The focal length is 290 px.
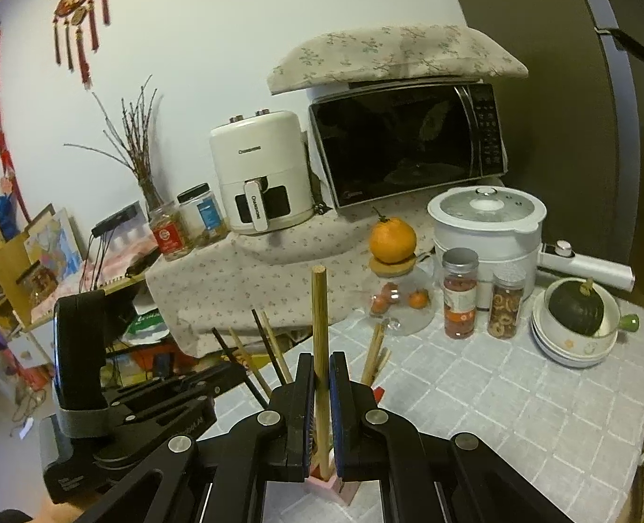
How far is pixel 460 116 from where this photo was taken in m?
0.55

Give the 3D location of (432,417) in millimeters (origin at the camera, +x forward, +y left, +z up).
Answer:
(336, -154, -211)

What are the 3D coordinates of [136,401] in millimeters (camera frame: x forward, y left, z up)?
(162, 138, -99)

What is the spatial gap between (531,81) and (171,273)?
3.761 ft

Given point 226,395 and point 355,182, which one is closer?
point 226,395

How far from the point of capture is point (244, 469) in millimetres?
55

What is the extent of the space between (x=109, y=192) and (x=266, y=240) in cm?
70.7

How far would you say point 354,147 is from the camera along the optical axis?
1.911ft

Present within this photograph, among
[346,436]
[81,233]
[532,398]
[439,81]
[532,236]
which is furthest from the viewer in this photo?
[81,233]

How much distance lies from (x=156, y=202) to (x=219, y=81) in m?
0.45

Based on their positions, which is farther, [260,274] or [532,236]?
[260,274]

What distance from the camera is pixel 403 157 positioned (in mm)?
597

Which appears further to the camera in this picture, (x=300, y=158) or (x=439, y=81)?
(x=300, y=158)

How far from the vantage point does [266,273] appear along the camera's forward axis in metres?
0.74

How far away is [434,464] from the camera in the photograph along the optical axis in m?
0.06

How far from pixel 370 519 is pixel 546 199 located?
35.38 inches

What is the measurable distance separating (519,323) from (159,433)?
54.4 cm

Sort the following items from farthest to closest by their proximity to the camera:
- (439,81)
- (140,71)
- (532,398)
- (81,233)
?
(81,233) → (140,71) → (439,81) → (532,398)

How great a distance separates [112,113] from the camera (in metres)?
0.73

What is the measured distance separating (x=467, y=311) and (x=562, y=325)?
16.2 cm

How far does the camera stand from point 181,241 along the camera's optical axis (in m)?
0.71

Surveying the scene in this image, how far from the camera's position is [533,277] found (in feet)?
1.43

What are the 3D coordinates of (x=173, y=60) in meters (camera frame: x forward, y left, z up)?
(0.694, 0.488, 0.683)
